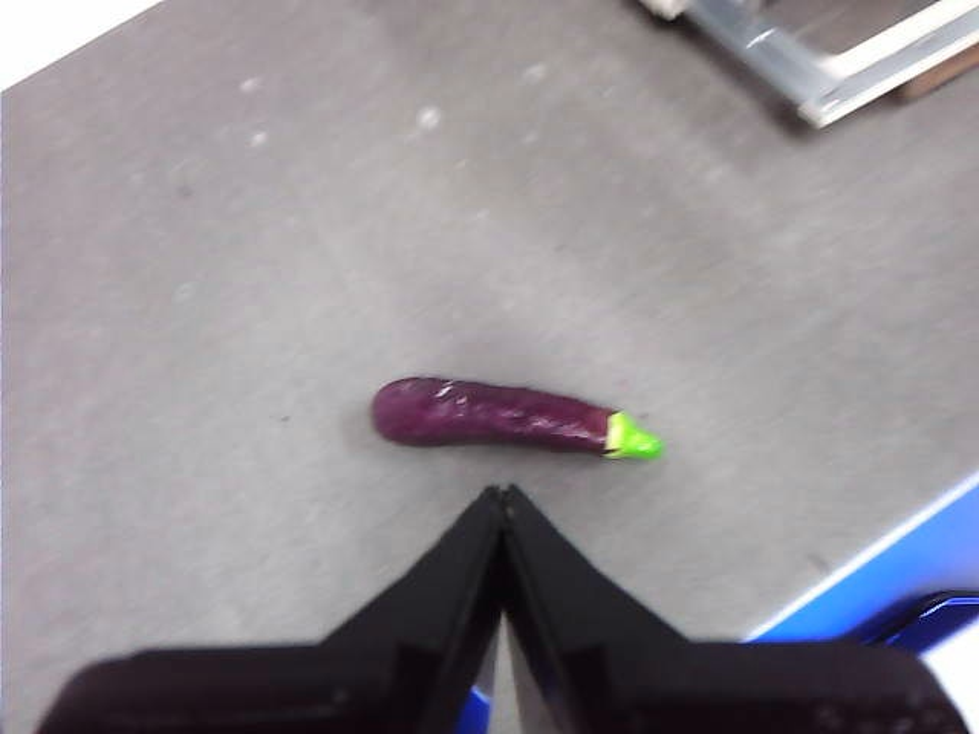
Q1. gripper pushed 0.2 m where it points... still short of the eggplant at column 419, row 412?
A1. Yes

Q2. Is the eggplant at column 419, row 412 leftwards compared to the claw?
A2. Yes

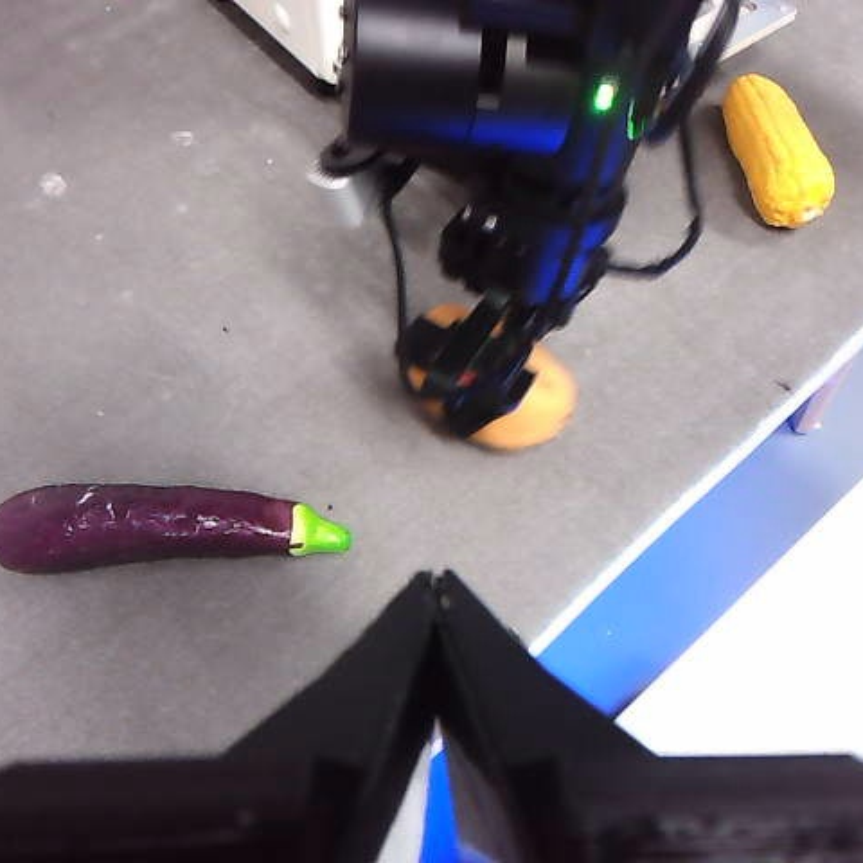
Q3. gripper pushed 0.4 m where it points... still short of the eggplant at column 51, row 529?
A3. No

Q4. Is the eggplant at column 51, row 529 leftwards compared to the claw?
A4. Yes

